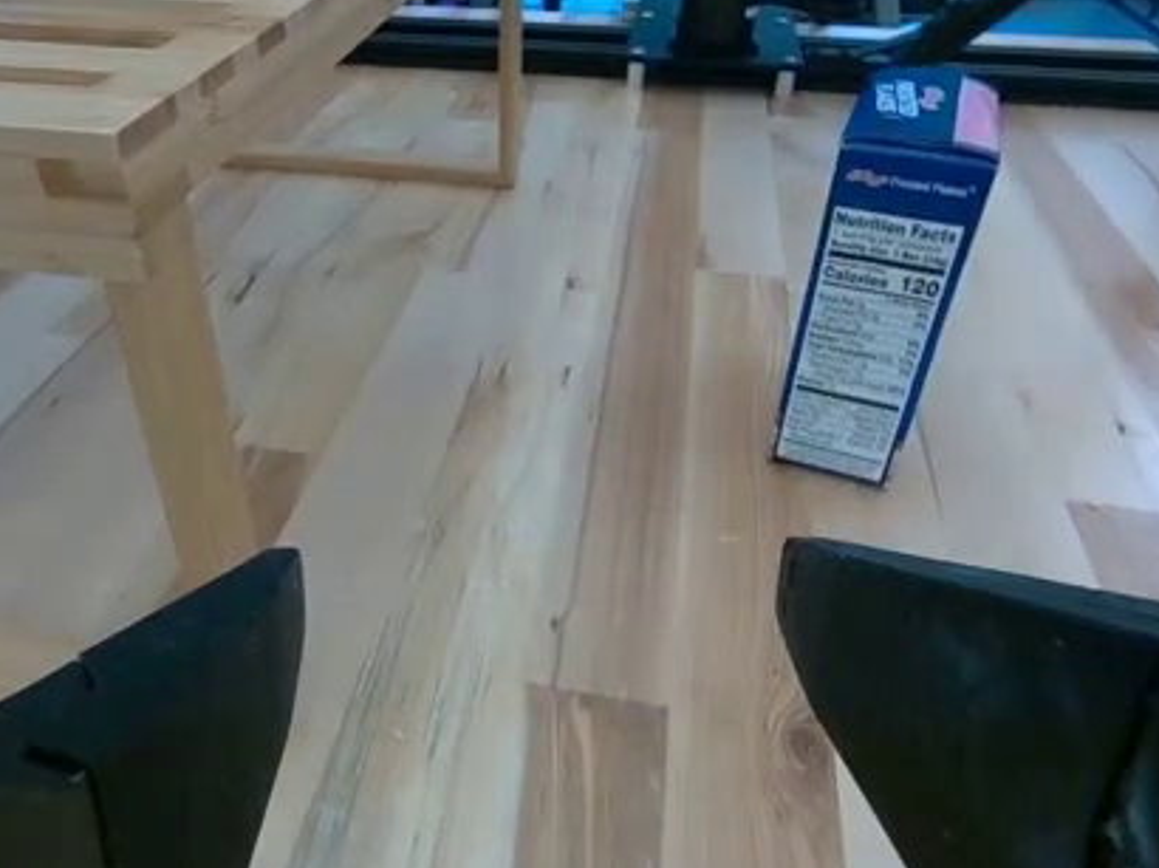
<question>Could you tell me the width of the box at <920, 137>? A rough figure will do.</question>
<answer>4 centimeters</answer>
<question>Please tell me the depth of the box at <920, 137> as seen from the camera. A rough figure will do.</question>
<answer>26 centimeters</answer>
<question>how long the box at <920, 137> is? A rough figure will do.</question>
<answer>14 centimeters</answer>
